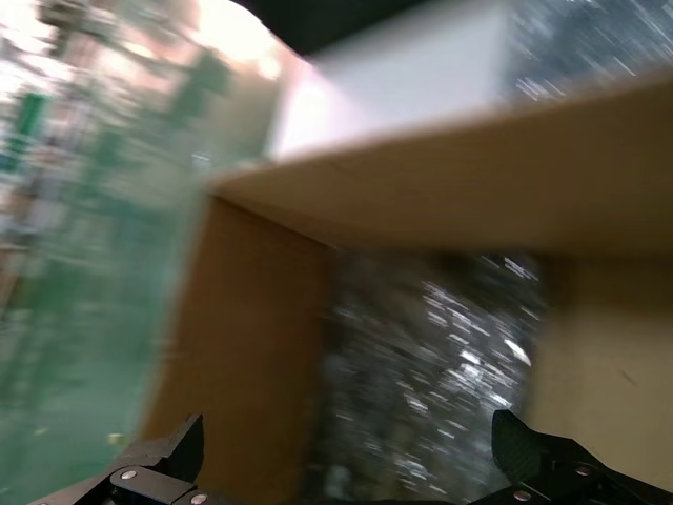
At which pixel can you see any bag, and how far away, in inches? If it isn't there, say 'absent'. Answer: (443, 379), 11.2 inches
